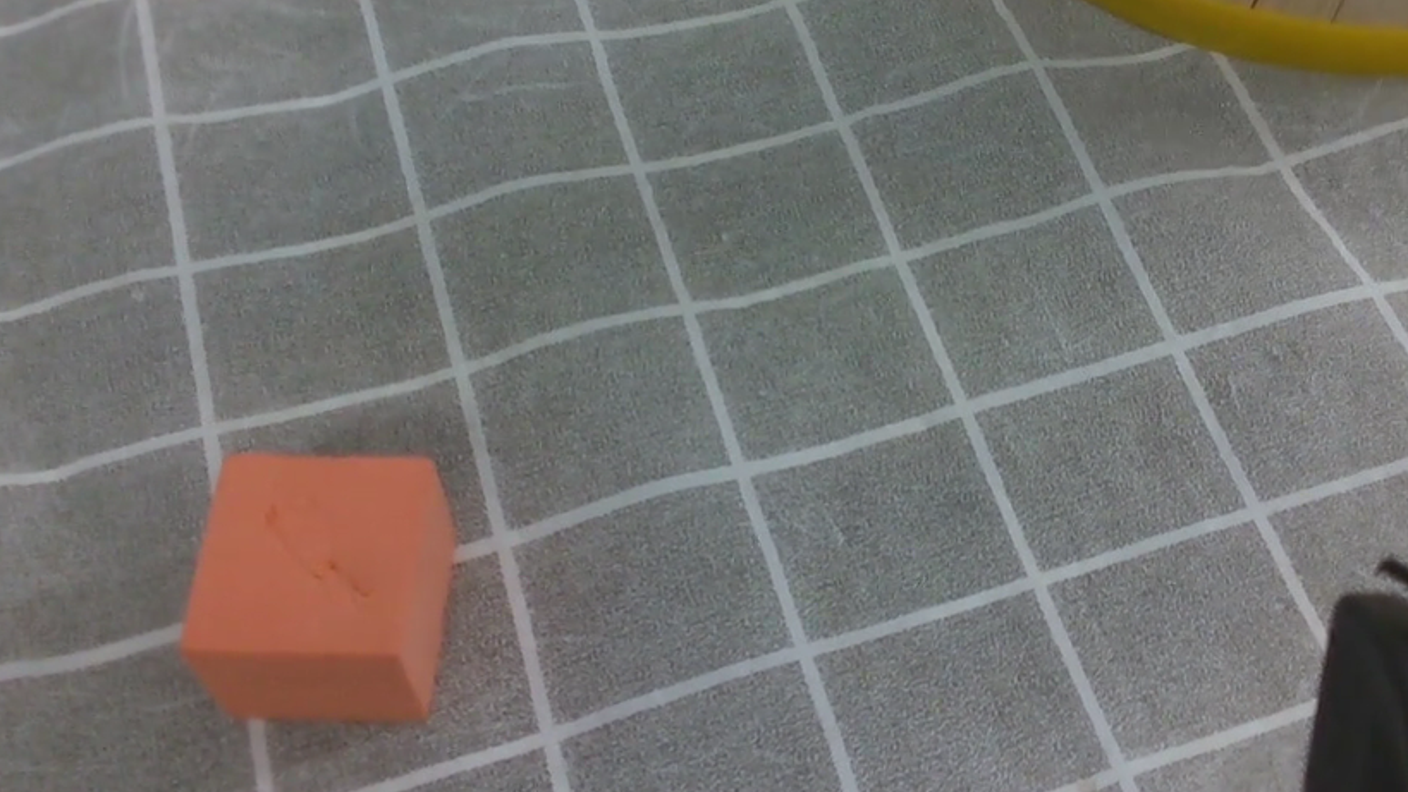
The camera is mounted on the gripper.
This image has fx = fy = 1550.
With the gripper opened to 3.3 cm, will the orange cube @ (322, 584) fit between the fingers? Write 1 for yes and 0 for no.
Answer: 0
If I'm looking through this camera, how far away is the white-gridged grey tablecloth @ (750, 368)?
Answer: 32.0 cm
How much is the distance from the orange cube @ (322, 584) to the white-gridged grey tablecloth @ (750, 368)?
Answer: 10.0 cm
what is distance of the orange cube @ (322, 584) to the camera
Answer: 25.3 cm
